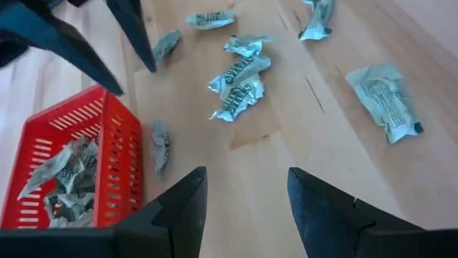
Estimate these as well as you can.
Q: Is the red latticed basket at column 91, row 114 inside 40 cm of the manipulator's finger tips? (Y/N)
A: Y.
